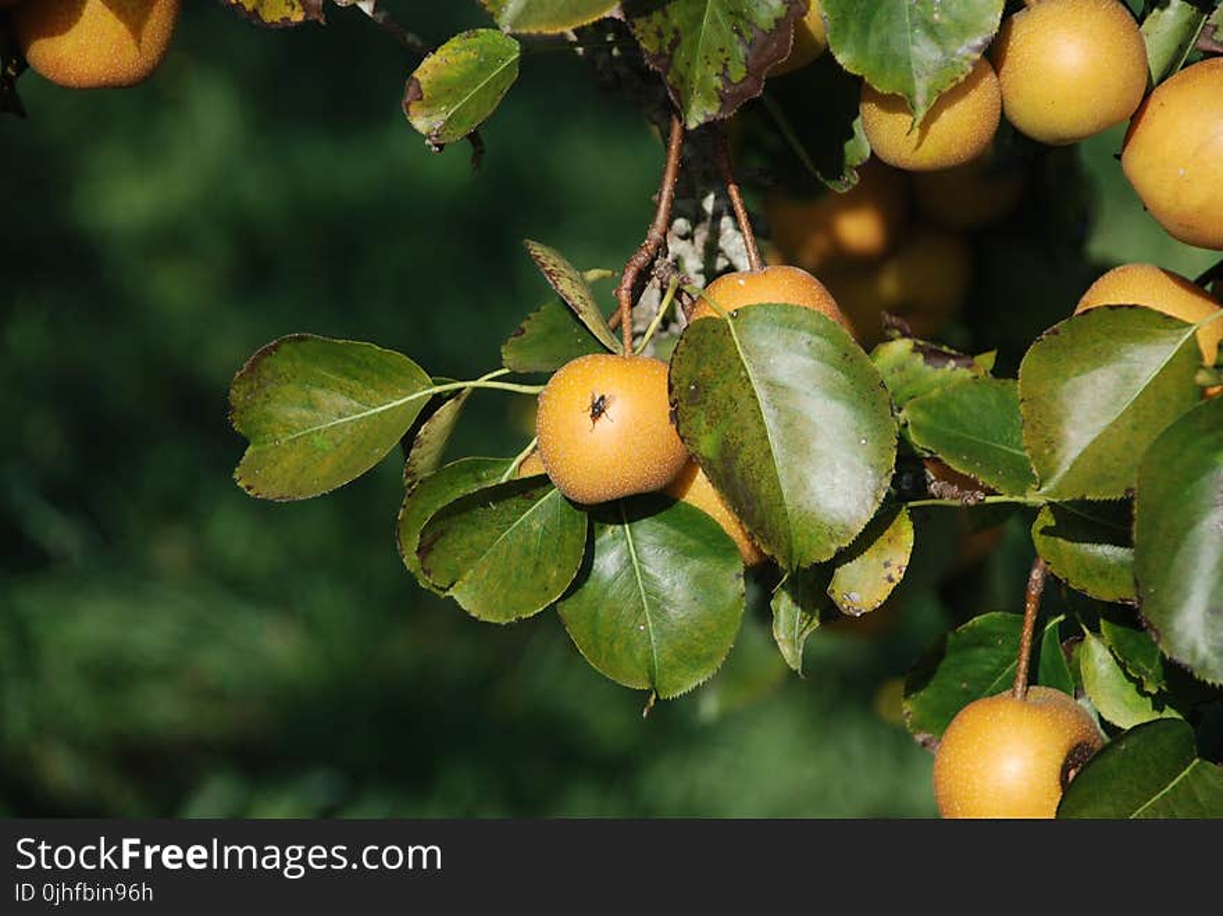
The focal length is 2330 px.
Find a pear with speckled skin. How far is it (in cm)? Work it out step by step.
Location: (1012, 755)
Edges: (934, 791), (1093, 719)
Apparent size = sqrt((1093 - 934)^2 + (791 - 719)^2) = 175 px
True size: about 6.3 cm
Distance = focal length * true size / apparent size = 2330 * 6.3 / 175 = 83.9 cm
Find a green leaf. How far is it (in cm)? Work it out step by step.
Location: (787, 427)
Edges: (728, 319), (848, 541)
Apparent size = sqrt((848 - 728)^2 + (541 - 319)^2) = 252 px
True size: about 8.6 cm
Distance = focal length * true size / apparent size = 2330 * 8.6 / 252 = 79.5 cm
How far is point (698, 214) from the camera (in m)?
0.981
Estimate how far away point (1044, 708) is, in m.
0.853
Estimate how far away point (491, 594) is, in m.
0.846
